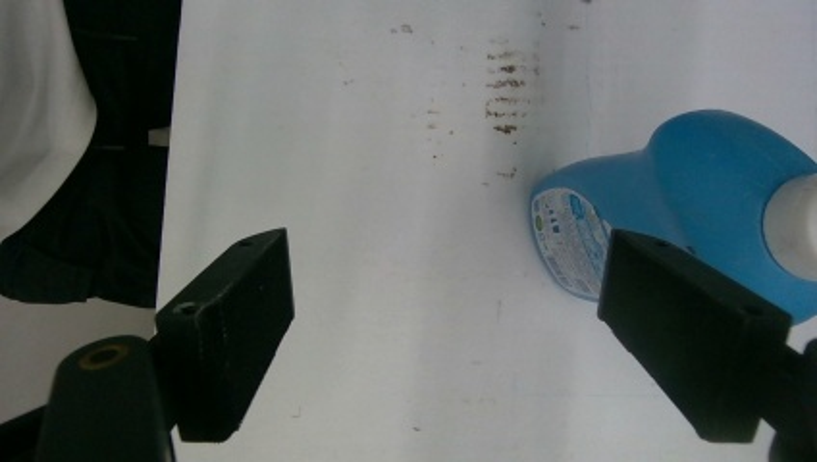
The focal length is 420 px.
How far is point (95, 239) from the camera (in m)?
0.370
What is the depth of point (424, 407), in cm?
28.9
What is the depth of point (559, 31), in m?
0.311
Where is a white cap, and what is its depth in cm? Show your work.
Position in the image: (790, 216)
Edge pixels: (790, 179), (790, 272)
Size in the image = 272 - 179 = 93 px
Physical size ≈ 2.9 cm
Distance = focal length · physical size / size in the image = 420 · 2.9 / 93 = 13.1 cm
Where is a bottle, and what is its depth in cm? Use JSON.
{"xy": [713, 189], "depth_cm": 14.2}
